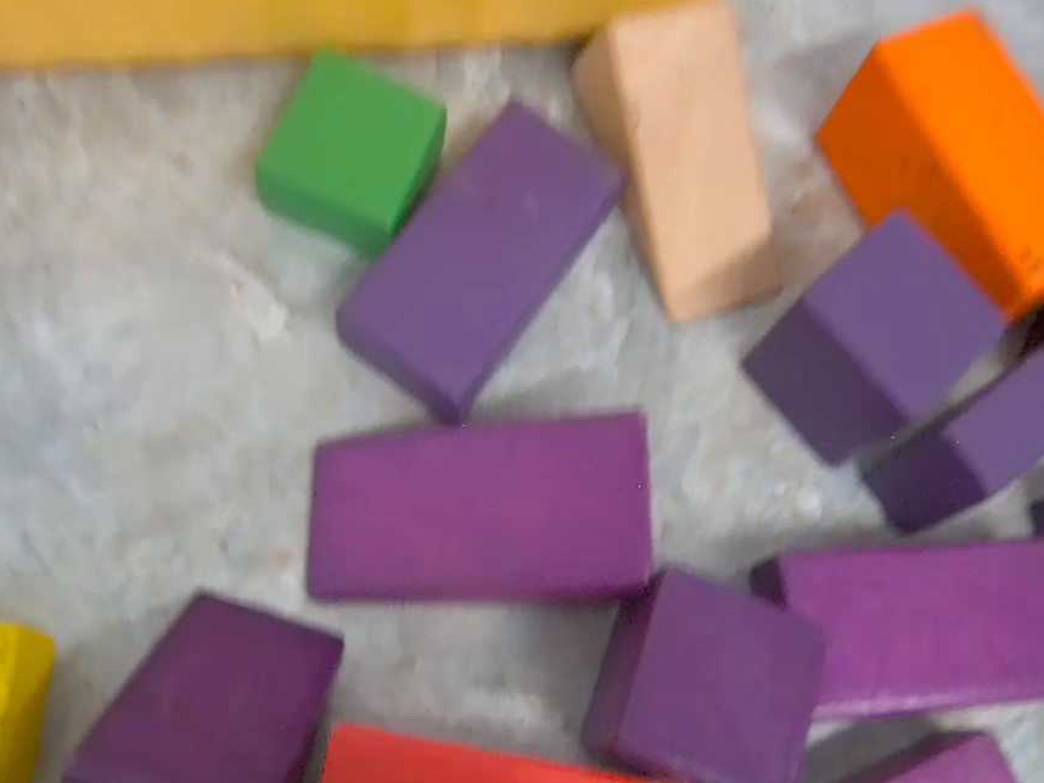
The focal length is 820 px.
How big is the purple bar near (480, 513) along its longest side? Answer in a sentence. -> It measures roughly 0.062 m.
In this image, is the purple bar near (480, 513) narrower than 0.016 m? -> No
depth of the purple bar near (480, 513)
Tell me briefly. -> Around 0.145 m.
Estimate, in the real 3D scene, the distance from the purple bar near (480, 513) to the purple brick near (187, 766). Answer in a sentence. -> They're about 0.058 m apart.
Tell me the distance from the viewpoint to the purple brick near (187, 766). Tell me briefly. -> 0.118 m, roughly.
